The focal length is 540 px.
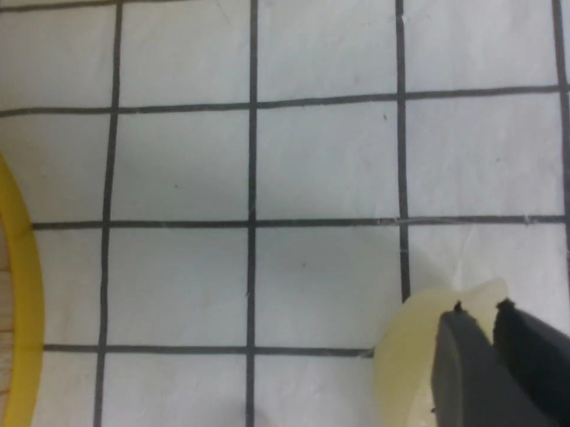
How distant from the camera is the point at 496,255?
0.568ft

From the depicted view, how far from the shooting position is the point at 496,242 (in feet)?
0.570

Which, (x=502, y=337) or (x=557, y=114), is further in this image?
(x=557, y=114)

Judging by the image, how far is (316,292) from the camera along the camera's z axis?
0.583 ft

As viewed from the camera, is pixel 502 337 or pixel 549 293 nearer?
pixel 502 337

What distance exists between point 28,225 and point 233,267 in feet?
0.246

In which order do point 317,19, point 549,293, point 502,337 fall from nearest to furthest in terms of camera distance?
1. point 502,337
2. point 549,293
3. point 317,19

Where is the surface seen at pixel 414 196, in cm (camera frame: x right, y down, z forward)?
(4.3, -0.6, 17.9)

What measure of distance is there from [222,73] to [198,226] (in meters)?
0.056

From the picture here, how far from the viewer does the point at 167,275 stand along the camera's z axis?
18.5cm

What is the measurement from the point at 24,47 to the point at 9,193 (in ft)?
0.198

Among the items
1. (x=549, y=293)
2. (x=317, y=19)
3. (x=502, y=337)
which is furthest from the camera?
(x=317, y=19)

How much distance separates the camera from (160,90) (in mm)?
197

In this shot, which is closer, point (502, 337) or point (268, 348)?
point (502, 337)

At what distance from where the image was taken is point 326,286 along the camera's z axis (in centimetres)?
17.8

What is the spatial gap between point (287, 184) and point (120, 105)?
6.9 cm

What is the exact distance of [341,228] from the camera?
0.180 m

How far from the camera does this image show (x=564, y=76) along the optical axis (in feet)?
0.591

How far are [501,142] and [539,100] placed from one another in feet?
0.061

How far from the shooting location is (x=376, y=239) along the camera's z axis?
0.178 metres

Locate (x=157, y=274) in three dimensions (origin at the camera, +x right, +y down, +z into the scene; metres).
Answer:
(-0.044, 0.021, 0.185)

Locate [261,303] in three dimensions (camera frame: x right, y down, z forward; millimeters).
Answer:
(-8, 30, 179)

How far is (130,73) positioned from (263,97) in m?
0.051
